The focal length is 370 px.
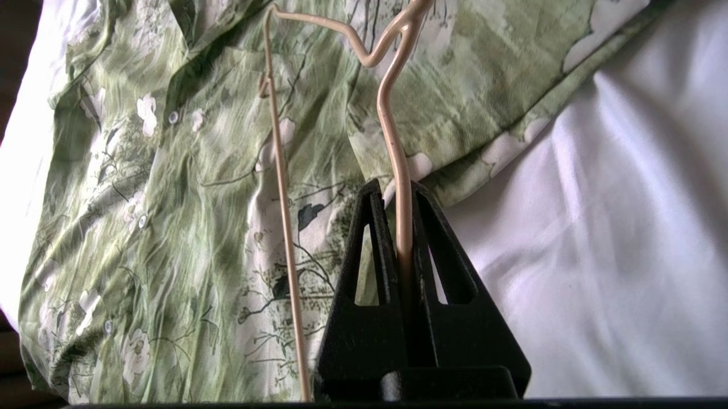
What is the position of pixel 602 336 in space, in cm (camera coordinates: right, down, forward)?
(9.1, 5.0, 14.0)

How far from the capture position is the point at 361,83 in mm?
227

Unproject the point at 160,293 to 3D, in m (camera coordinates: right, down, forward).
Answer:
(-0.177, 0.075, 0.312)

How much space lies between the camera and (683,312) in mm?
128

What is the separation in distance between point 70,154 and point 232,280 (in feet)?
1.19

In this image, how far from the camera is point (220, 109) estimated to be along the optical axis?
311 mm

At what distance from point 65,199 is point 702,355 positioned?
60.8 centimetres

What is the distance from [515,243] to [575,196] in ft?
0.10

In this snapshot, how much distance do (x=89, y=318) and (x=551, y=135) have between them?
44.5 centimetres

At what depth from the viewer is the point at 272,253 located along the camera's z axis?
0.24 m

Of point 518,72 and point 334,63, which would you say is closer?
point 518,72

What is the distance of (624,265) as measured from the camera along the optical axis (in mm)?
140

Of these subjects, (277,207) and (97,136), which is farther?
(97,136)

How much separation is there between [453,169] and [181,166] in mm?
255

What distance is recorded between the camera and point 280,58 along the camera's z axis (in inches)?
11.02

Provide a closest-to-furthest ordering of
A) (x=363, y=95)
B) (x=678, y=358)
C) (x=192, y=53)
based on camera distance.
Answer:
(x=678, y=358), (x=363, y=95), (x=192, y=53)

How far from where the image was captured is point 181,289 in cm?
30.7

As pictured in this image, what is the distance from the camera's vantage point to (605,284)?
14.2 centimetres

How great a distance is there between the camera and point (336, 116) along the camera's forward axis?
0.782 feet

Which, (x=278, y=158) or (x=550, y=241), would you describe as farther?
(x=278, y=158)

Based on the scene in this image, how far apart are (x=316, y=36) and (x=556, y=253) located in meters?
0.21

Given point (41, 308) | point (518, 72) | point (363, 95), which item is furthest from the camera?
point (41, 308)

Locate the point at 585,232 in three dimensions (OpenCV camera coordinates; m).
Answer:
(0.090, 0.011, 0.149)
